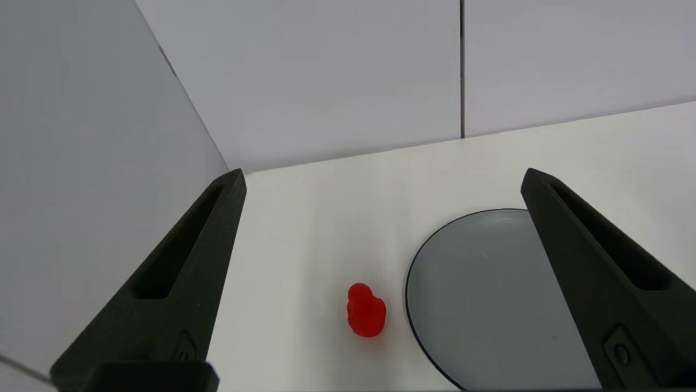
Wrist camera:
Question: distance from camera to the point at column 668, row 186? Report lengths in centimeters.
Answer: 43.7cm

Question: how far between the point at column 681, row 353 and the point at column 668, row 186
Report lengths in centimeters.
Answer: 50.7cm

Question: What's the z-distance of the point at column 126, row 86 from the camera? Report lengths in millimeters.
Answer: 412mm

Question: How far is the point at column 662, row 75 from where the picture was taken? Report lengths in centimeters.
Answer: 51.5cm

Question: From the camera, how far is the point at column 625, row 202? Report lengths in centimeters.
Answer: 43.4cm

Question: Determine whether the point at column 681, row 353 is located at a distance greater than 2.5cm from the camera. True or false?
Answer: True

